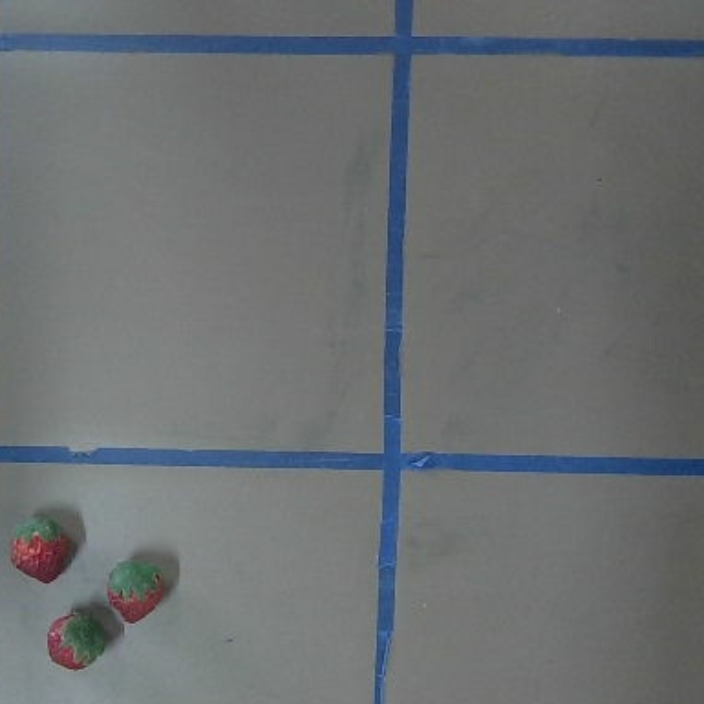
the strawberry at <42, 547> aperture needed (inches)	1.4
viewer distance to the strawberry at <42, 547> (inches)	18.8
